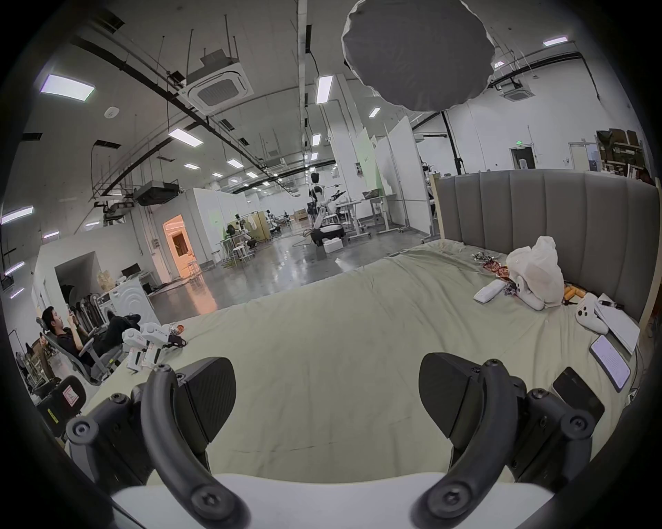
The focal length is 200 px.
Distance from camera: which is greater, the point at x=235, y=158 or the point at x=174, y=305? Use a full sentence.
Comparing the point at x=235, y=158 with the point at x=174, y=305, the object at greater depth is the point at x=235, y=158.
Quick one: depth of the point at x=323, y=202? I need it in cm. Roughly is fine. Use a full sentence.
The point at x=323, y=202 has a depth from the camera of 381 centimeters.
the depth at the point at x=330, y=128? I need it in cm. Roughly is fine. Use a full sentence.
In this image, the depth of the point at x=330, y=128 is roughly 500 centimeters.
